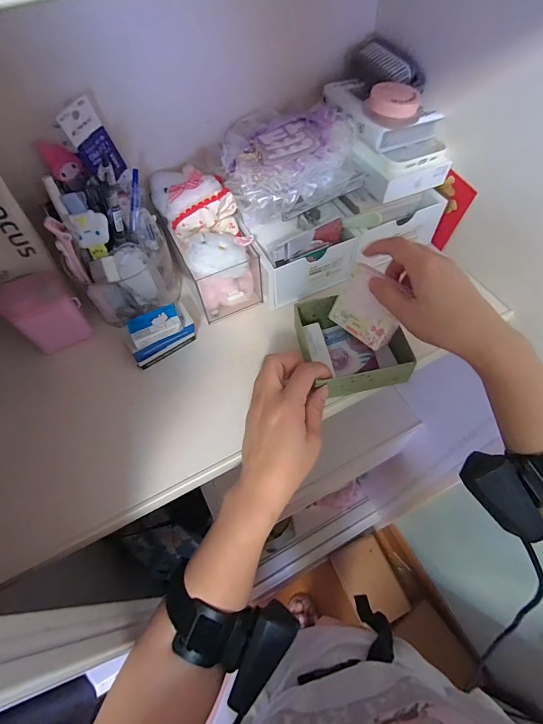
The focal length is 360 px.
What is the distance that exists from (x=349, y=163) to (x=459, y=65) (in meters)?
0.130

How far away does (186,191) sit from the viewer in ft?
1.217

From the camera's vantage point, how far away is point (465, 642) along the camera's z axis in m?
1.056

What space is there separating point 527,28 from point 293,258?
0.847ft

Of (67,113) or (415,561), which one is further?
(415,561)

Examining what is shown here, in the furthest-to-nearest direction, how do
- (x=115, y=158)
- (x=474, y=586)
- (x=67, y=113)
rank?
1. (x=474, y=586)
2. (x=115, y=158)
3. (x=67, y=113)

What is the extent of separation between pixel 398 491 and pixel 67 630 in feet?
2.957

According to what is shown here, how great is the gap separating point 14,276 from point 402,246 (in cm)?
38.3

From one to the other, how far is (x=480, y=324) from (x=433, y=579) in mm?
1100

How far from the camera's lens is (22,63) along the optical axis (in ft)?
0.989

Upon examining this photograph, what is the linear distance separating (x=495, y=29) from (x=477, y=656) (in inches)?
53.97

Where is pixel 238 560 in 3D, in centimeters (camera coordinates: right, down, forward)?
(-2.6, 15.5, 28.1)

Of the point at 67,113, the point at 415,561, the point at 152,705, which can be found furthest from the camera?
the point at 415,561

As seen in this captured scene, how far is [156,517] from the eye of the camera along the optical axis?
0.725m

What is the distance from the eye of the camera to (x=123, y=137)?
378 mm

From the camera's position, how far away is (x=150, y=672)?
0.864 ft

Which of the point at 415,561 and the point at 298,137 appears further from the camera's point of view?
the point at 415,561

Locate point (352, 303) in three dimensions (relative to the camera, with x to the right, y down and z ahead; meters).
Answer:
(0.080, -0.058, 0.355)

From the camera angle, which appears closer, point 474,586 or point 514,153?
point 514,153

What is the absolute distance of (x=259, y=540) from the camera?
0.286 meters

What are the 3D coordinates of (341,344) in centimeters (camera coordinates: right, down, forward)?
(7.4, -1.8, 38.4)

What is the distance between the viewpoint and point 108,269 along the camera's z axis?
34.8 centimetres

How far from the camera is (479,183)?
383 mm
